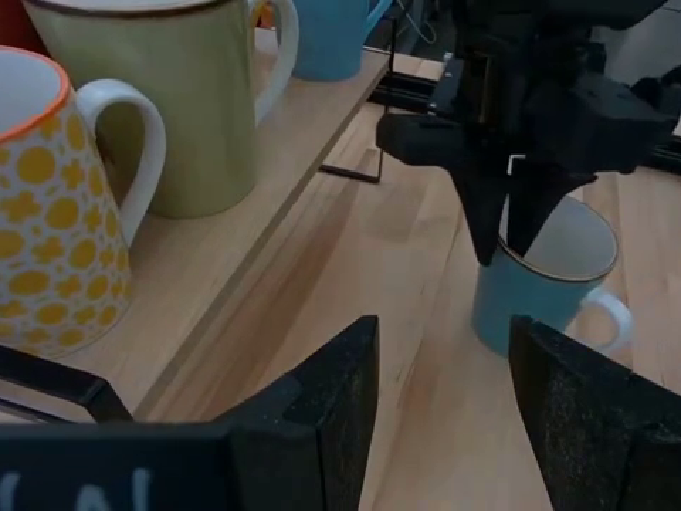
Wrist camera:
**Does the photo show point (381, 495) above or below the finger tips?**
below

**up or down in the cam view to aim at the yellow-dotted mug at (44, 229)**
up

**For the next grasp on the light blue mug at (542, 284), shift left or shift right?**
right

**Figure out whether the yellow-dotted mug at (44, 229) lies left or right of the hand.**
left

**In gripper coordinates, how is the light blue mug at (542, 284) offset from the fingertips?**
8.3 cm to the right, 7.1 cm down, 20.1 cm forward

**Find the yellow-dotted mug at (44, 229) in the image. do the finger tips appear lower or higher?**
lower

